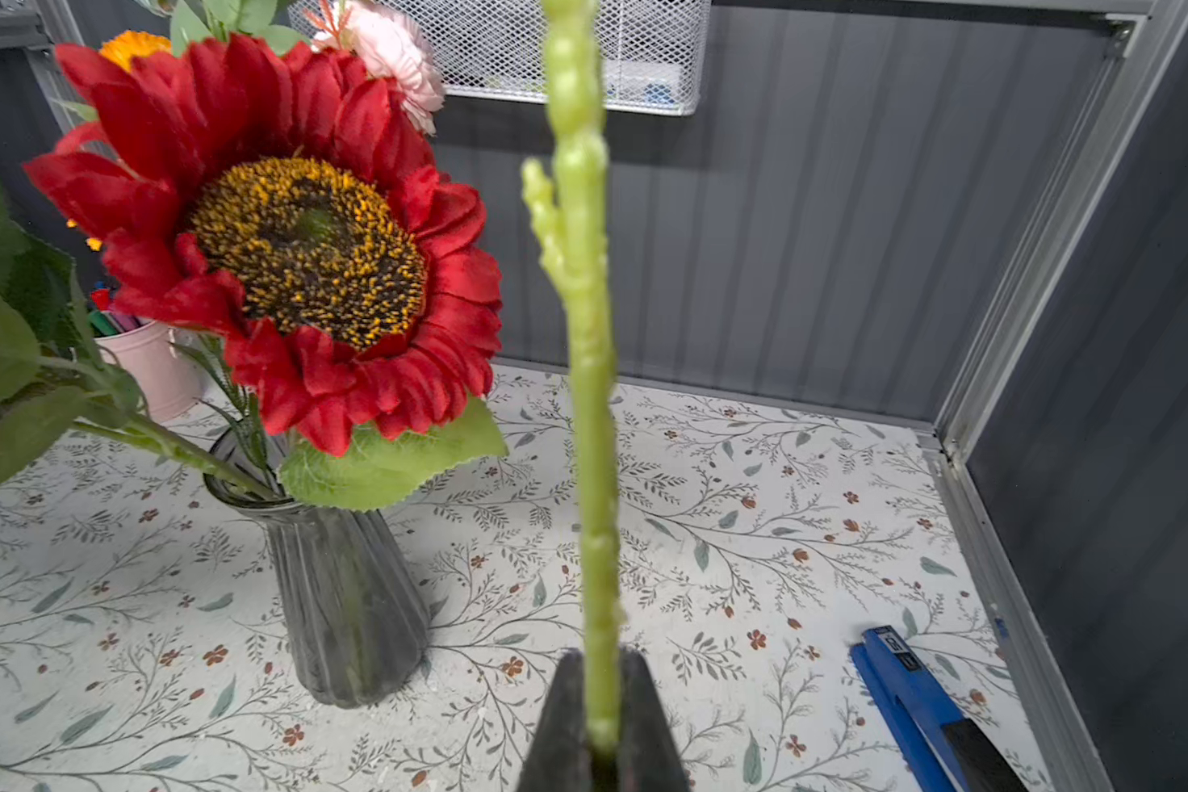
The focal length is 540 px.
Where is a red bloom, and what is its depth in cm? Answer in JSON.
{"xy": [221, 125], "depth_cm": 14.1}
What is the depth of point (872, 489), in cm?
63.1
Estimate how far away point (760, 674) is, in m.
0.454
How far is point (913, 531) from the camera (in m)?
0.583
